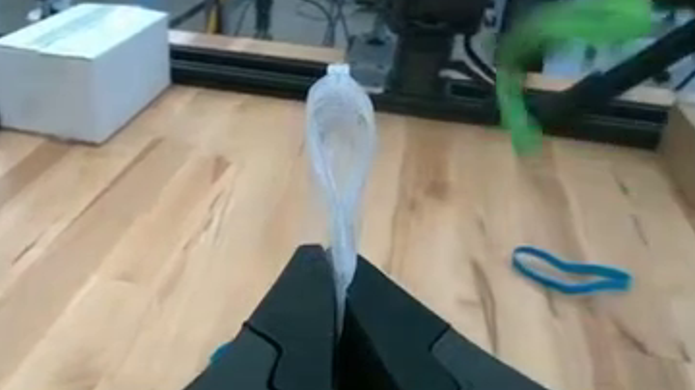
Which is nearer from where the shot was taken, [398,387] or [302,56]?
[398,387]

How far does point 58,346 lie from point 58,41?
0.981ft

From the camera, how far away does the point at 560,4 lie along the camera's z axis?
0.160m

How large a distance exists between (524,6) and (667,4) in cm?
4.3

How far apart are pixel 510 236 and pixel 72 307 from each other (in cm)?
30.4

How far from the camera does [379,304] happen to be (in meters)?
0.083

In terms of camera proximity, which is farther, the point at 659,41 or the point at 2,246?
the point at 659,41

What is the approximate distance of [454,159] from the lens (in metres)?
0.567

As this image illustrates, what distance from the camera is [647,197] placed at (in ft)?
1.775

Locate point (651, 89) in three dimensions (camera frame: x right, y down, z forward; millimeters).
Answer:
(323, -114, 709)

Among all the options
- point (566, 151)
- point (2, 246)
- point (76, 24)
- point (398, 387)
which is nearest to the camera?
point (398, 387)

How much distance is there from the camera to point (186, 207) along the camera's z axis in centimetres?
45.9

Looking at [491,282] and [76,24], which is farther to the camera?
[76,24]

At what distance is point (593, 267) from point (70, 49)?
43.6 cm

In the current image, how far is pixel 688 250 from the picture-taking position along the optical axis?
0.481m

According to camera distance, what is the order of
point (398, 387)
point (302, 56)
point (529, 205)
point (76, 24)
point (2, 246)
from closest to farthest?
point (398, 387) < point (2, 246) < point (529, 205) < point (76, 24) < point (302, 56)

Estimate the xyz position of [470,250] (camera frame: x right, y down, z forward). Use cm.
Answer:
(8.3, 3.8, 45.1)

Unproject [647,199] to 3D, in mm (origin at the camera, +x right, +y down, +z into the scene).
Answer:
(240, 3, 538)

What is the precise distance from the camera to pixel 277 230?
447mm

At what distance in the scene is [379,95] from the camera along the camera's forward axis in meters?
0.636

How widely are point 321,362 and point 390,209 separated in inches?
16.54

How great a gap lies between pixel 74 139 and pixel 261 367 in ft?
1.718

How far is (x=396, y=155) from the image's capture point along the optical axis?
564 mm
